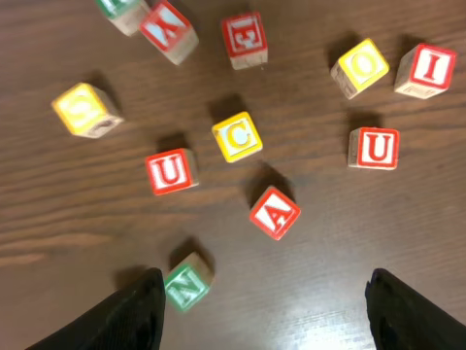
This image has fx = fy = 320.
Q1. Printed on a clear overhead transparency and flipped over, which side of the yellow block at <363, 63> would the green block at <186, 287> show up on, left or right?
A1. Right.

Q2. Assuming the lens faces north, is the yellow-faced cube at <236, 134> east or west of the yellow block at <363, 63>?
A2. West.

